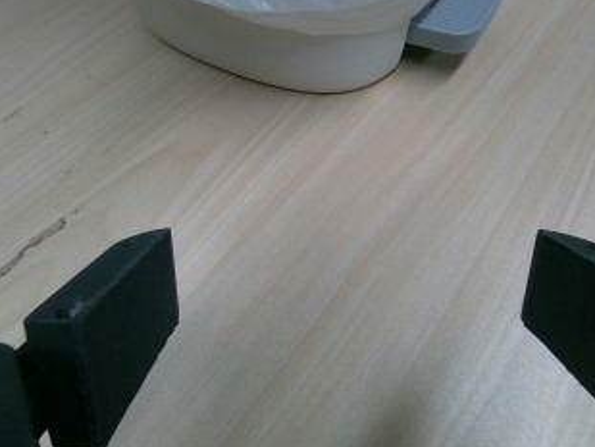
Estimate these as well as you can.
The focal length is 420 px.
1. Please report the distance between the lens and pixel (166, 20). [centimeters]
22.5
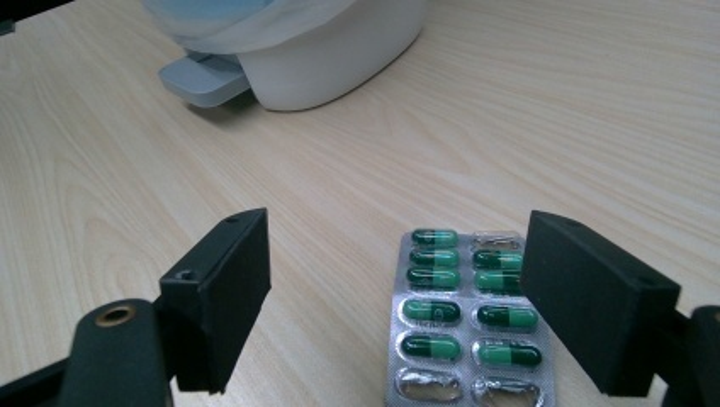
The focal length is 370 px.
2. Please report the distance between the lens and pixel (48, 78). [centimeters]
35.2
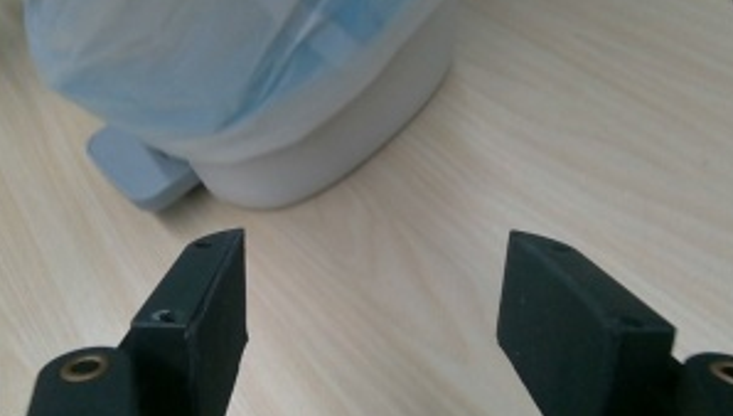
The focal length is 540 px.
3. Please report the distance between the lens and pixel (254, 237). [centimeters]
26.9
